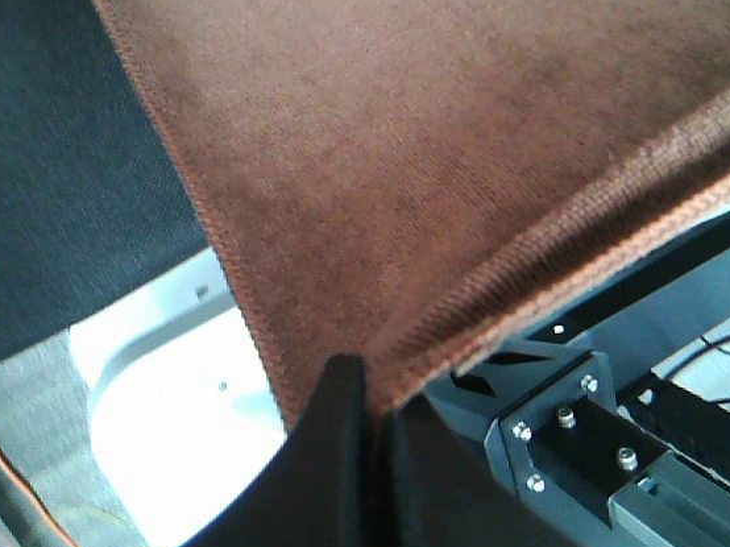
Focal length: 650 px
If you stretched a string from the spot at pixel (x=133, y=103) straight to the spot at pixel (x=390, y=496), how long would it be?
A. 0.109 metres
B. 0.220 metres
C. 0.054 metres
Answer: B
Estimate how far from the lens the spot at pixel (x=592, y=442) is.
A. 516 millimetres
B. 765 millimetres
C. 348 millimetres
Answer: C
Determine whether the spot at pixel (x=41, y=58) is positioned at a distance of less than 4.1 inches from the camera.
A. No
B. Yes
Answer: A
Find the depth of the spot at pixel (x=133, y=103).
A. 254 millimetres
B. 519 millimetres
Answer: A
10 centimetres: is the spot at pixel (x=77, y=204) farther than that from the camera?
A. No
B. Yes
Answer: B
